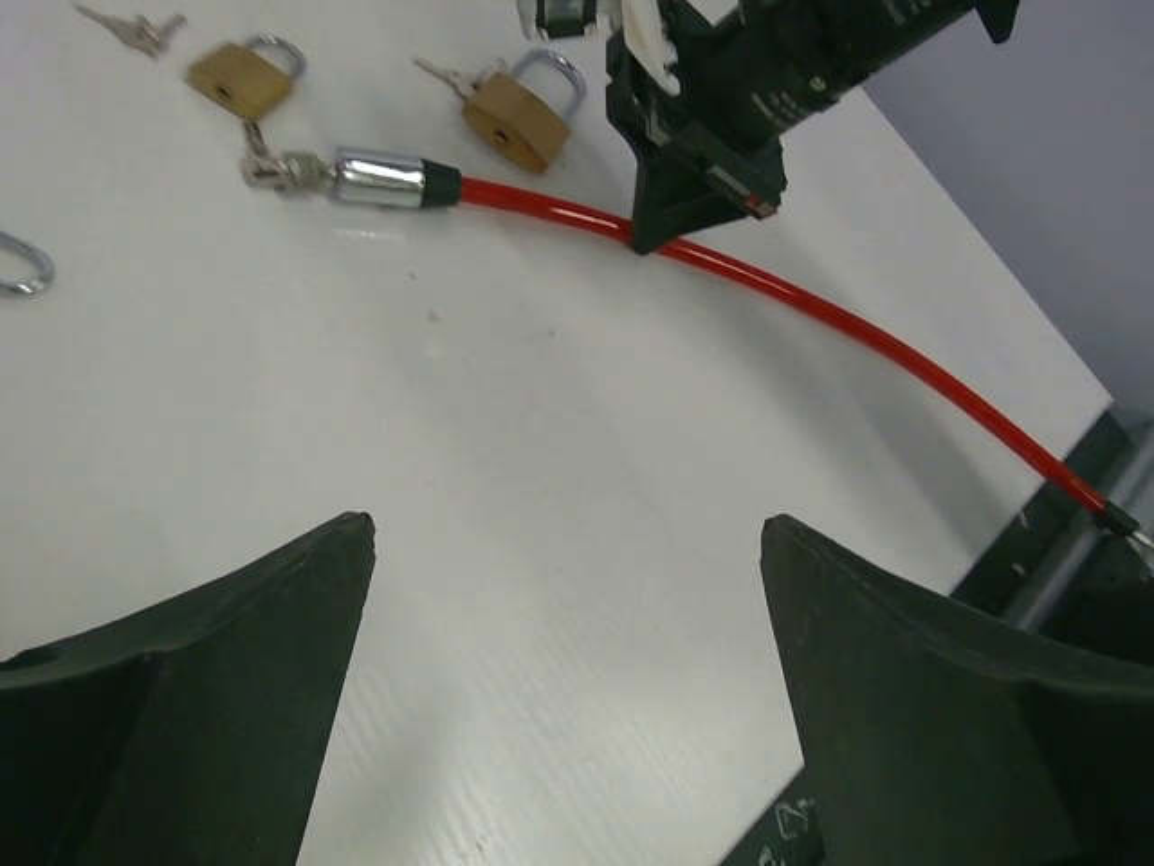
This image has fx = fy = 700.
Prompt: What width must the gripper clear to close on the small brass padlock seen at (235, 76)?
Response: ~0.038 metres

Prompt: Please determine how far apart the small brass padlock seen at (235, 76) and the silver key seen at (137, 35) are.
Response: ~0.050 metres

